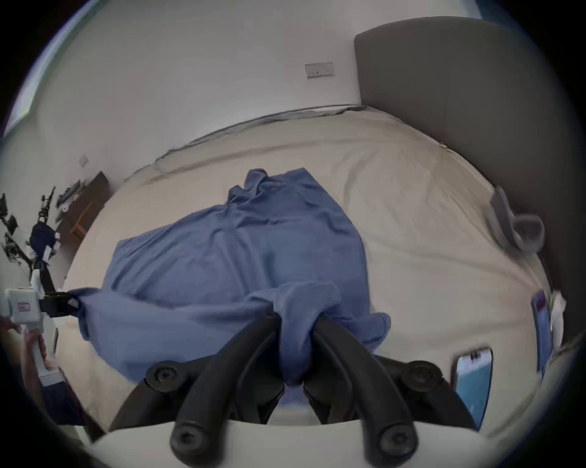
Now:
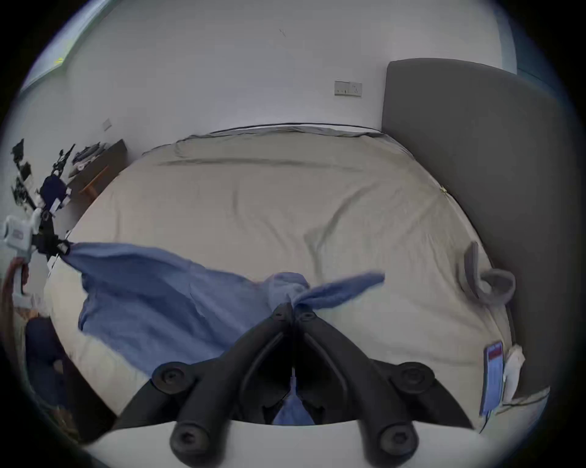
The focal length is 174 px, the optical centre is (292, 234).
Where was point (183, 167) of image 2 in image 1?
[162, 182]
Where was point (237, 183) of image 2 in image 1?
[220, 182]
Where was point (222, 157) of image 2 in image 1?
[200, 162]
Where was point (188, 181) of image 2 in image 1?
[168, 194]
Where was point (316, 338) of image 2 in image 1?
on the gripper
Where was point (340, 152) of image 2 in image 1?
[327, 129]
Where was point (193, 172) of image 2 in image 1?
[172, 184]
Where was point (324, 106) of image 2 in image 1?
[298, 90]
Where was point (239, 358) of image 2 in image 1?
on the gripper
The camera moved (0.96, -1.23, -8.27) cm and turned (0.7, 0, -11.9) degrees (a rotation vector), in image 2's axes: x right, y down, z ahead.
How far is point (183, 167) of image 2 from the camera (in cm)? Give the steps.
In image 1: (162, 182)
Lens distortion: too large to triangulate
Depth by eye ≈ 66.6 cm
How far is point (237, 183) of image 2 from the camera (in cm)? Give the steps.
In image 1: (220, 182)
Lens distortion: too large to triangulate
Depth by eye ≈ 51.6 cm
